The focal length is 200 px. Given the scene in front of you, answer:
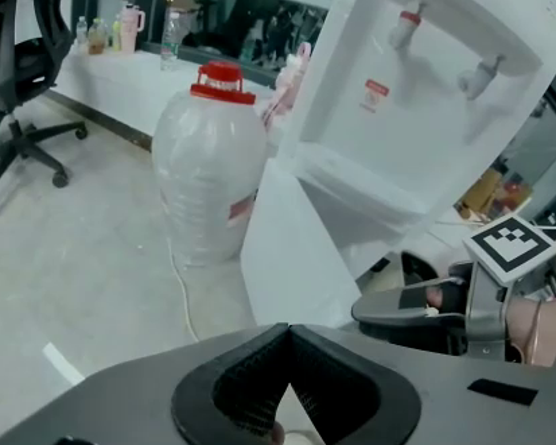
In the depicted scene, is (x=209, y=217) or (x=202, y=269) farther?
(x=202, y=269)

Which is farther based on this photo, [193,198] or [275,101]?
[275,101]

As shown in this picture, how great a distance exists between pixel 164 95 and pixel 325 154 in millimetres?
748

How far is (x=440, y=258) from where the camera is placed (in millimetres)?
592

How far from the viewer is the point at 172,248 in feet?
1.956

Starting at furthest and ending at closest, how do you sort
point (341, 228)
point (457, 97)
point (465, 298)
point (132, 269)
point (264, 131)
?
point (132, 269) > point (264, 131) > point (341, 228) > point (457, 97) > point (465, 298)

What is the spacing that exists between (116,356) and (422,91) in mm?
787

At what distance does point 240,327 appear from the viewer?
51.3cm

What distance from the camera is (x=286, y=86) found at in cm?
55.7

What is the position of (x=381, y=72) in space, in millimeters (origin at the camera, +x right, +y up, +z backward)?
(142, 209, -226)

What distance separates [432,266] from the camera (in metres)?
0.573

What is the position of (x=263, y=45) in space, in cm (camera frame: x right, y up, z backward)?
(-8.0, 90.0, -84.3)

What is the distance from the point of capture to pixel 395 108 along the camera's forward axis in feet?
0.814

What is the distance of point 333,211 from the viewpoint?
0.369m

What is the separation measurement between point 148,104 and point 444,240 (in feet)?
4.141

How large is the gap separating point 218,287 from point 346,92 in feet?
1.848

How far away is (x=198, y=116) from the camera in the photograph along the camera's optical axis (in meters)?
0.319

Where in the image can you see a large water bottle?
(207,173)
